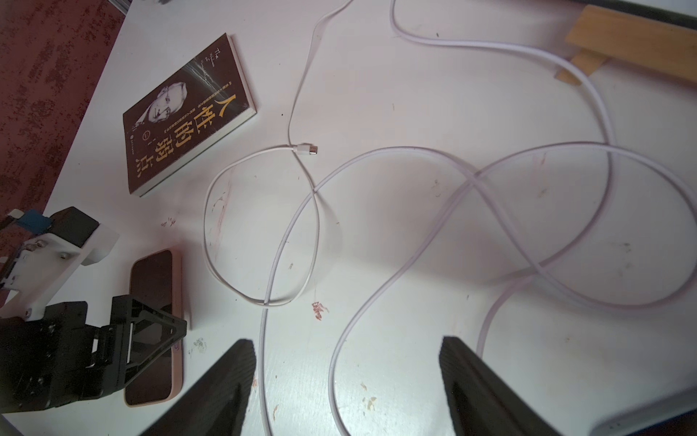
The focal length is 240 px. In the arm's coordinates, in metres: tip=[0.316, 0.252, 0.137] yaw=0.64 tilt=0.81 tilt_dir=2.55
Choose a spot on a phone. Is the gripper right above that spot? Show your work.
Phone: at (156, 271)
Going straight down, the gripper lands at: (393, 321)
Gap right in the image ≈ -0.277 m
Gap up in the image ≈ 0.042 m
Image right, in the arm's axes = (cos(yaw), sin(yaw)) = (cos(0.64), sin(0.64)) = (0.802, 0.597)
Image up, in the arm's axes = (-sin(yaw), cos(yaw)) = (-0.597, 0.802)
Move = gap right × image right + gap up × image up = -0.277 × (0.802, 0.597) + 0.042 × (-0.597, 0.802) = (-0.247, -0.132) m
Goal = tip + move = (0.316, 0.252) + (-0.247, -0.132) = (0.069, 0.120) m
Distance to move = √((-0.247)² + (-0.132)²) = 0.280 m
Lined up (within 0.02 m)? 0.280 ≥ 0.02, so no
